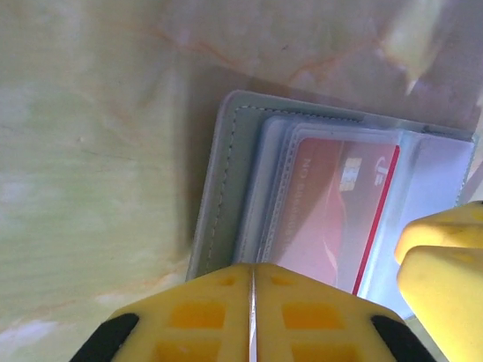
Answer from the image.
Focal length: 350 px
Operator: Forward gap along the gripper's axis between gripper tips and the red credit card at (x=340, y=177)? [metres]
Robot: 0.022 metres
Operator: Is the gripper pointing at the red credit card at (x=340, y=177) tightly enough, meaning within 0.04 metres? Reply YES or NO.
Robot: YES
